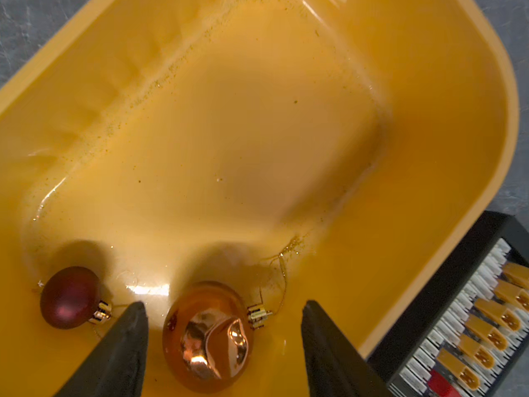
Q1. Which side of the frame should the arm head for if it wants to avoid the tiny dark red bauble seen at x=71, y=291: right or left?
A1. Right.

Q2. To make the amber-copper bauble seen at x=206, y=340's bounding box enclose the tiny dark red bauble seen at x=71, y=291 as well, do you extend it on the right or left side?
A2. Left.

